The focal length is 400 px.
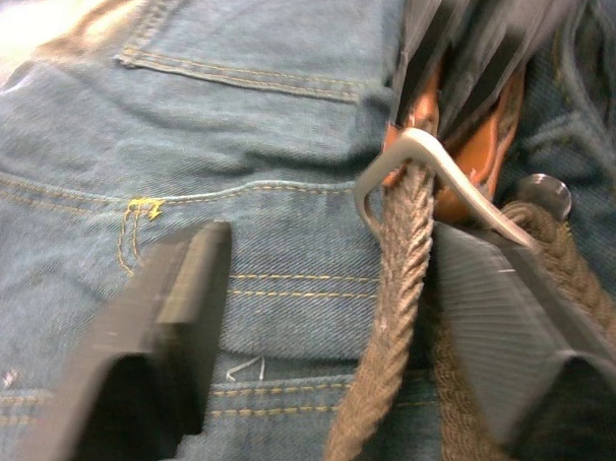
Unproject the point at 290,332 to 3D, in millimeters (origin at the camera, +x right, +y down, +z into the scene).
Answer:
(-6, 33, 128)

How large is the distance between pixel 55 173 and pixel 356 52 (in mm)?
161

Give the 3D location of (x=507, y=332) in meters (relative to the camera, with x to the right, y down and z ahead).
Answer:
(0.034, 0.018, 0.068)

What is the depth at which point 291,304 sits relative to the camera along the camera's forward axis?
13.0 cm

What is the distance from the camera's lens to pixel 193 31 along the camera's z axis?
239mm

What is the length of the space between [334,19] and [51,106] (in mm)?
164

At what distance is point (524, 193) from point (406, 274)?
0.156 ft

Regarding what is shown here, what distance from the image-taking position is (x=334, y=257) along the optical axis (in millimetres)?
134

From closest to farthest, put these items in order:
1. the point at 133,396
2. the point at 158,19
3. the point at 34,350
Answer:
the point at 133,396 < the point at 34,350 < the point at 158,19

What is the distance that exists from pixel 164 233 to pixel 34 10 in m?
0.270

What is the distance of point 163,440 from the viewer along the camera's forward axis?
6.8 cm

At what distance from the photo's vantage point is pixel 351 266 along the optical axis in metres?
0.131

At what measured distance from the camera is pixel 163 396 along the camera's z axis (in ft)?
0.210

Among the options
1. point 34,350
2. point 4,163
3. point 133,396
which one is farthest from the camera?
point 4,163

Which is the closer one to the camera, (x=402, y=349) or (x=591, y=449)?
(x=591, y=449)

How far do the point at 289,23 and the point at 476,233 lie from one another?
0.180 m

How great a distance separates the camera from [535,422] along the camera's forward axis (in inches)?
2.52

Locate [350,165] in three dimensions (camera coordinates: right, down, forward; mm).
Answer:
(16, -25, 154)

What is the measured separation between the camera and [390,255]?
12.0cm

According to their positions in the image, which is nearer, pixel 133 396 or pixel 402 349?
pixel 133 396

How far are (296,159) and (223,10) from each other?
0.143 meters

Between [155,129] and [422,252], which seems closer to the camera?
[422,252]

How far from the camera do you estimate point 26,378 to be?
0.151m
